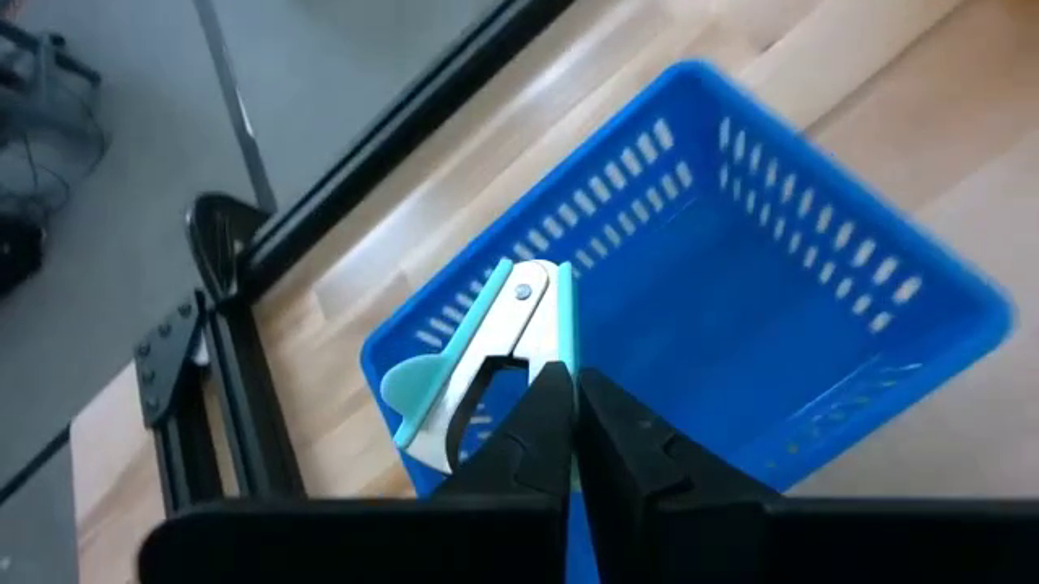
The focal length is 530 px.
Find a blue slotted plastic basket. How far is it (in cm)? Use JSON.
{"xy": [781, 317], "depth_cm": 19.0}
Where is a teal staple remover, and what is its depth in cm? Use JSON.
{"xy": [517, 330], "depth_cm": 12.7}
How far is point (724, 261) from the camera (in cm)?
20.5
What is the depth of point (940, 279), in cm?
12.7
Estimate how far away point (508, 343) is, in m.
0.127
